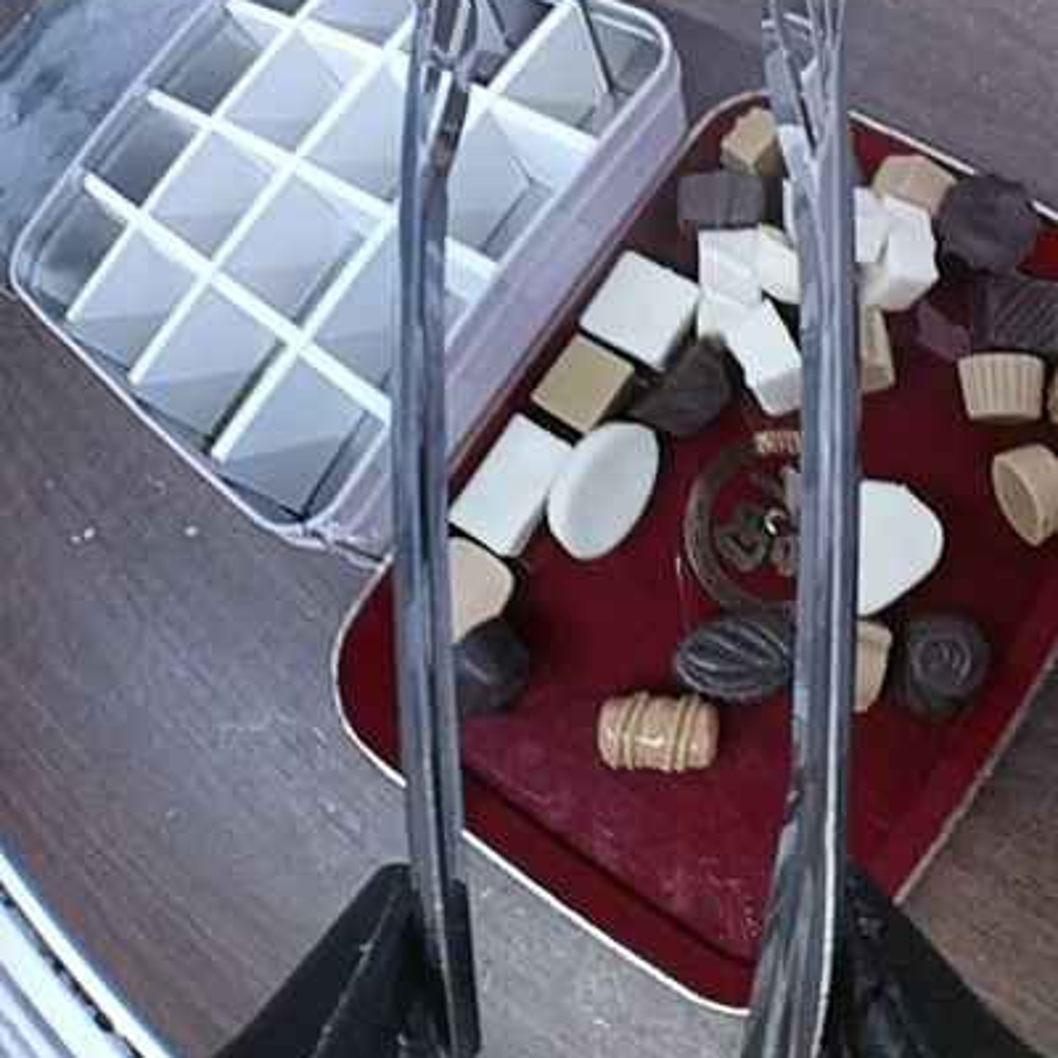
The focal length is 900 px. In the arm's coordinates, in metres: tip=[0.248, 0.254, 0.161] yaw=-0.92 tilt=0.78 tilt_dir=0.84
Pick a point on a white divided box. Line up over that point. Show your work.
White divided box: pixel (242, 252)
Where the gripper would land: (720, 807)
Error right in the picture ≈ -0.133 m
Error up in the picture ≈ 0.160 m
Picture right, in the arm's axes = (cos(yaw), sin(yaw)) = (cos(-0.92), sin(-0.92)) = (0.606, -0.796)
Picture up, in the arm's axes = (-sin(yaw), cos(yaw)) = (0.796, 0.606)
Move = error right * picture right + error up * picture up = -0.133 * (0.606, -0.796) + 0.160 * (0.796, 0.606) = (0.047, 0.203) m
Target = tip + move = (0.248, 0.254) + (0.047, 0.203) = (0.295, 0.457) m
Distance to move = sqrt(0.047^2 + 0.203^2) = 0.208 m
Lined up to begin with (within 0.02 m)? 0.208 >= 0.02, so no
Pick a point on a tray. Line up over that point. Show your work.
Tray: pixel (659, 860)
Where the gripper would land: (720, 807)
Error right in the picture ≈ -0.017 m
Error up in the picture ≈ -0.014 m
Picture right, in the arm's axes = (cos(yaw), sin(yaw)) = (cos(-0.92), sin(-0.92)) = (0.606, -0.796)
Picture up, in the arm's axes = (-sin(yaw), cos(yaw)) = (0.796, 0.606)
Move = error right * picture right + error up * picture up = -0.017 * (0.606, -0.796) + (-0.014) * (0.796, 0.606) = (-0.021, 0.005) m
Target = tip + move = (0.248, 0.254) + (-0.021, 0.005) = (0.227, 0.259) m
Distance to move = sqrt((-0.021)^2 + 0.005^2) = 0.022 m
Lined up to begin with (within 0.02 m)? 0.022 >= 0.02, so no
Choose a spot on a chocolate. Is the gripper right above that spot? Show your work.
Chocolate: pixel (948, 662)
Where the gripper would land: (720, 807)
Error right in the picture ≈ 0.060 m
Error up in the picture ≈ 0.035 m
Picture right, in the arm's axes = (cos(yaw), sin(yaw)) = (cos(-0.92), sin(-0.92)) = (0.606, -0.796)
Picture up, in the arm's axes = (-sin(yaw), cos(yaw)) = (0.796, 0.606)
Move = error right * picture right + error up * picture up = 0.060 * (0.606, -0.796) + 0.035 * (0.796, 0.606) = (0.064, -0.027) m
Target = tip + move = (0.248, 0.254) + (0.064, -0.027) = (0.312, 0.227) m
Distance to move = sqrt(0.064^2 + (-0.027)^2) = 0.069 m
Lined up (within 0.02 m)? 0.069 >= 0.02, so no
